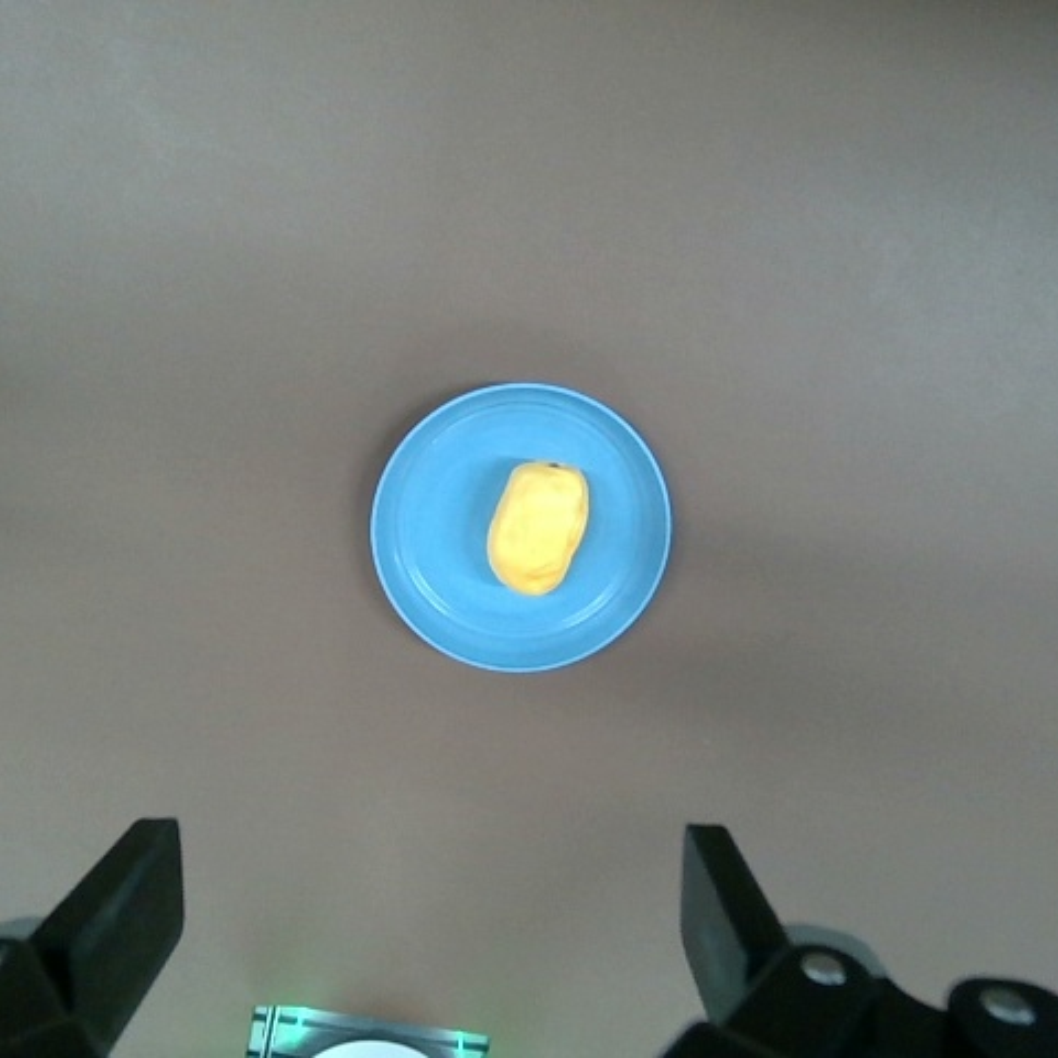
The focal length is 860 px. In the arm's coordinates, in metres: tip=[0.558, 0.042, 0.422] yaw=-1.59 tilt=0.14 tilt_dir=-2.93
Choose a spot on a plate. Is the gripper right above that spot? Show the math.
Plate: at (444, 479)
Going straight down, the gripper lands at: (454, 468)
Gap right in the image ≈ -0.007 m
Gap up in the image ≈ -0.007 m
Image right, in the arm's axes = (cos(yaw), sin(yaw)) = (cos(-1.59), sin(-1.59)) = (-0.019, -1.000)
Image up, in the arm's axes = (-sin(yaw), cos(yaw)) = (1.000, -0.019)
Move = gap right × image right + gap up × image up = -0.007 × (-0.019, -1.000) + (-0.007) × (1.000, -0.019) = (-0.007, 0.007) m
Target = tip + move = (0.558, 0.042) + (-0.007, 0.007) = (0.551, 0.049) m
Distance to move = √((-0.007)² + 0.007²) = 0.010 m
Lined up (within 0.02 m)? 0.010 < 0.02, so yes
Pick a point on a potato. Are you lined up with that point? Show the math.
Potato: at (543, 512)
Going straight down, the gripper lands at: (454, 468)
Gap right in the image ≈ 0.055 m
Gap up in the image ≈ -0.022 m
Image right, in the arm's axes = (cos(yaw), sin(yaw)) = (cos(-1.59), sin(-1.59)) = (-0.019, -1.000)
Image up, in the arm's axes = (-sin(yaw), cos(yaw)) = (1.000, -0.019)
Move = gap right × image right + gap up × image up = 0.055 × (-0.019, -1.000) + (-0.022) × (1.000, -0.019) = (-0.023, -0.055) m
Target = tip + move = (0.558, 0.042) + (-0.023, -0.055) = (0.535, -0.013) m
Distance to move = √((-0.023)² + (-0.055)²) = 0.060 m
Lined up (within 0.02 m)? 0.060 ≥ 0.02, so no
